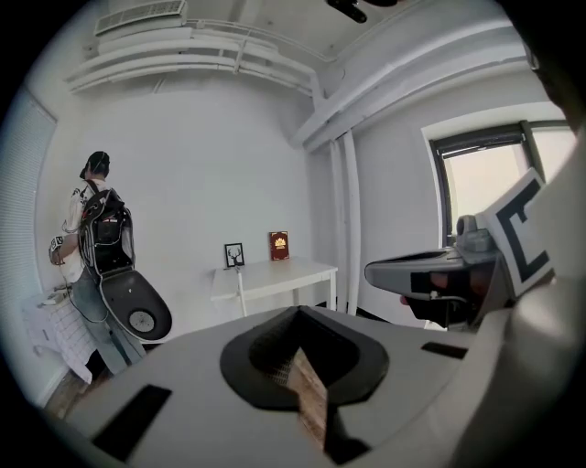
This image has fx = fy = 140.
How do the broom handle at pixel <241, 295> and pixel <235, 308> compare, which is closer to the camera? broom handle at pixel <241, 295>
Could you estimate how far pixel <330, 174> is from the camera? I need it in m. 1.657
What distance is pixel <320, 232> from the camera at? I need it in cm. 158.5
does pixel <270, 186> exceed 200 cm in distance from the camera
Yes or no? no
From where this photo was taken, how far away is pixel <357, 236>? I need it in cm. 117.0
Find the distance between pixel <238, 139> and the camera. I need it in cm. 112.0
